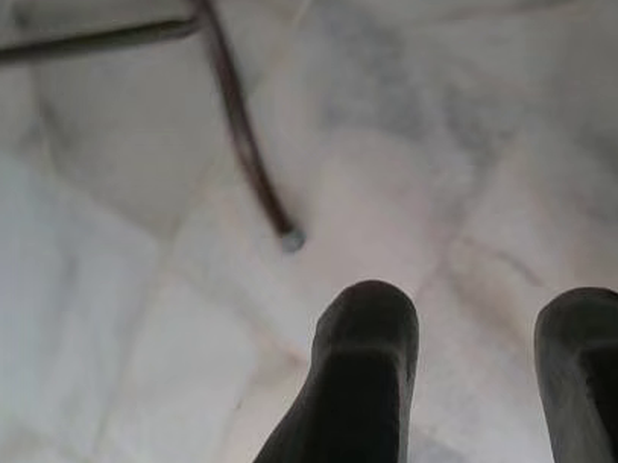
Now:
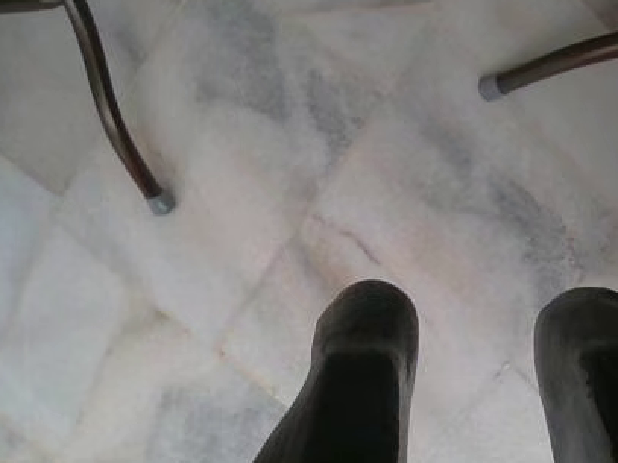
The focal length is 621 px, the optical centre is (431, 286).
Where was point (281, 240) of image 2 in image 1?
[428, 269]
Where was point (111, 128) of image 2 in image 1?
[248, 163]
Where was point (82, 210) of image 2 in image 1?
[197, 254]
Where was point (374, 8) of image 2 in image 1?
[513, 13]
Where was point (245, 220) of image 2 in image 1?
[385, 251]
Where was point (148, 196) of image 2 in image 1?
[281, 231]
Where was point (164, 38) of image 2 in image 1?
[278, 62]
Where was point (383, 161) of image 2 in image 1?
[536, 176]
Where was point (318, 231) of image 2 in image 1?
[468, 256]
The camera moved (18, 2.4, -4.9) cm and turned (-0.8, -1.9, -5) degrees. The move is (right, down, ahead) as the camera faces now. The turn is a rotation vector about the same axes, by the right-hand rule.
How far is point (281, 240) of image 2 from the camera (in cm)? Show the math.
Same point in image 1: (428, 269)
Lens distortion: small
With the camera's turn undone = (428, 269) rotated by (0.8, 1.9, 5) degrees = (450, 261)
Shift in x = 450 − 281 = 169 px
Pixels from centre = 450 − 431 = 19 px
Depth = (focal length × move right − pixels from centre × move ahead) ÷ shift = (621 × 18 − 19 × (-4.9)) ÷ 169 = (11178 − (-93.1)) ÷ 169 = 11271.1 ÷ 169 = 66.7 cm
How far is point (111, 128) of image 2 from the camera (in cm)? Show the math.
Same point in image 1: (248, 163)
Lens distortion: small
With the camera's turn undone = (248, 163) rotated by (0.8, 1.9, 5) degrees = (281, 141)
Shift in x = 281 − 111 = 170 px
Pixels from centre = 281 − 431 = -150 px
Depth = (focal length × move right − pixels from centre × move ahead) ÷ shift = (621 × 18 − (-150) × (-4.9)) ÷ 170 = (11178 − 735) ÷ 170 = 10443 ÷ 170 = 61.4 cm
